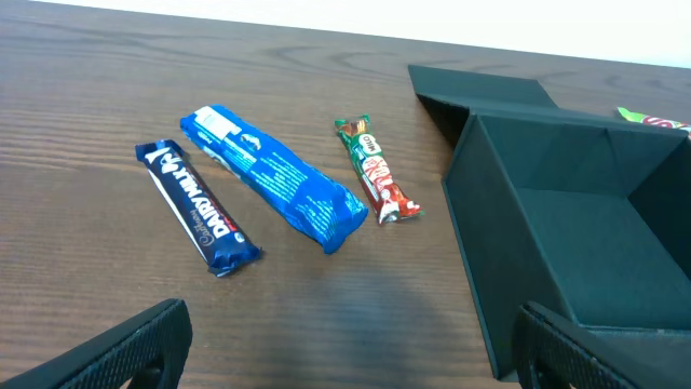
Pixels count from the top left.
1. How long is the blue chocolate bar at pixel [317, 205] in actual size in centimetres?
16.7
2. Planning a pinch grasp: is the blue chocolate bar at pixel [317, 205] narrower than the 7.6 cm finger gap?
Yes
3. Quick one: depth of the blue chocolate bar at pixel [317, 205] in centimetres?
25.6
